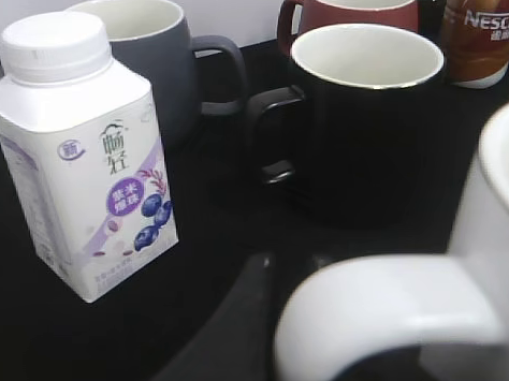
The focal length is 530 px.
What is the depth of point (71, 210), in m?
0.213
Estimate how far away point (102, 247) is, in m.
0.230
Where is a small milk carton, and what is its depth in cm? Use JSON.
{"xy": [85, 155], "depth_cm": 20.7}
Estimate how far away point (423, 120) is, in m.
0.259
